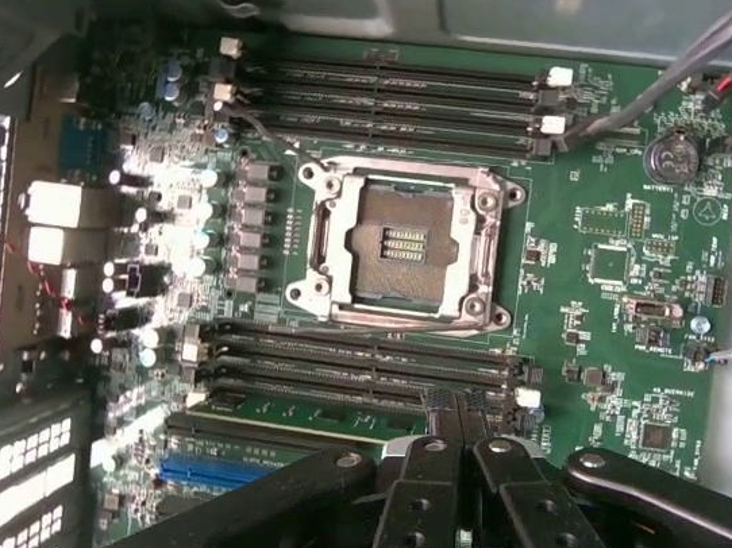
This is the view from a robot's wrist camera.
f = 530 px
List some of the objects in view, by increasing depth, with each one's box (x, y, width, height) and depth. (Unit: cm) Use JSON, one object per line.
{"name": "metal CPU socket", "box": [286, 157, 239, 176], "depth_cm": 24.1}
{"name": "black RAM slot", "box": [165, 412, 194, 40], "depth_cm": 24.3}
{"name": "blue expansion slot", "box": [159, 455, 114, 34], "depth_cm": 24.3}
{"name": "black RAM slot", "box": [212, 335, 301, 52], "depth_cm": 24.4}
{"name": "black RAM slot", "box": [208, 375, 216, 39], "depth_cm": 24.6}

